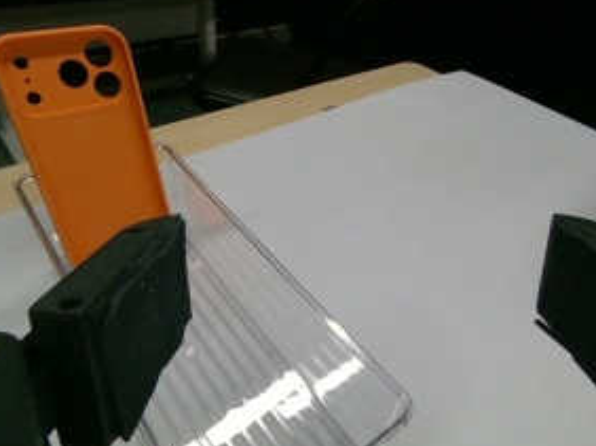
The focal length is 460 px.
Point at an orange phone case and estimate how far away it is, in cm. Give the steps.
Pixel: (53, 60)
Opposite edges: (25, 155), (142, 110)
Size in the image = sqrt((142 - 25)^2 + (155 - 110)^2) = 125 px
Actual size: about 7.5 cm
Depth = focal length * actual size / size in the image = 460 * 7.5 / 125 = 27.6 cm
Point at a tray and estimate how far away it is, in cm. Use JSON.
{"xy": [277, 411], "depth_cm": 26.7}
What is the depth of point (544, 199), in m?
0.474
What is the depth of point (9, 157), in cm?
141.1
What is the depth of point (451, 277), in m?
0.370
